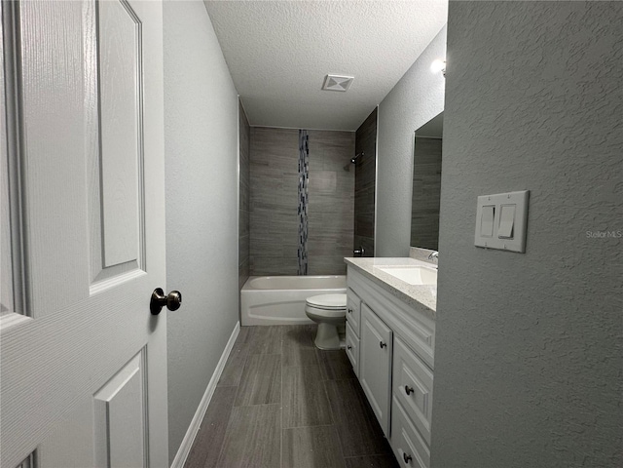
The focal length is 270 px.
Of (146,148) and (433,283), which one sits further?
(433,283)

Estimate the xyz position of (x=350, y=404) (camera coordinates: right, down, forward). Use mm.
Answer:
(241, 1039, 1675)

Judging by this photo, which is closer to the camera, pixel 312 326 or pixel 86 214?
pixel 86 214

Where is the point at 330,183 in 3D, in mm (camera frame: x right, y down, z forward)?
(257, -680, 3713)

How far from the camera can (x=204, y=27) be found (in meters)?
1.56

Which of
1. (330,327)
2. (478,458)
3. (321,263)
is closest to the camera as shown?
(478,458)

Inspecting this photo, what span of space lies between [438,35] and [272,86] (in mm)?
1383

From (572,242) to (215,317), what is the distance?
6.25ft

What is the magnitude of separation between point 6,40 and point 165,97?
832mm

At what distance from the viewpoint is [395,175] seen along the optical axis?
2.41 meters

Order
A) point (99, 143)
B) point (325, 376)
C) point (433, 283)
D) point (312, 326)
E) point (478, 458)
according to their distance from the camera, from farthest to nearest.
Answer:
point (312, 326) > point (325, 376) > point (433, 283) > point (478, 458) > point (99, 143)

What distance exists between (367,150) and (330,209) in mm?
925

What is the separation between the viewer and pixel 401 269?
1.78 m

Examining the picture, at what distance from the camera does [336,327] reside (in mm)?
2547

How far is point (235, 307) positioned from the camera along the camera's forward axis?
2.65 metres

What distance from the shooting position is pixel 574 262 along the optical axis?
1.26 feet

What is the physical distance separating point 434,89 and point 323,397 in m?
2.11

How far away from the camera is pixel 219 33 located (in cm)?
179

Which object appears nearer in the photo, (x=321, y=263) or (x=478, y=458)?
(x=478, y=458)

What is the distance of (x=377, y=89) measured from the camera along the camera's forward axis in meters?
2.47

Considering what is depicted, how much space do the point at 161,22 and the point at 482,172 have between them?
2.93 feet

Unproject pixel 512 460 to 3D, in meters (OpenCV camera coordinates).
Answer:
(0.36, 0.40, 0.48)

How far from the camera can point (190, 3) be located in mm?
1312
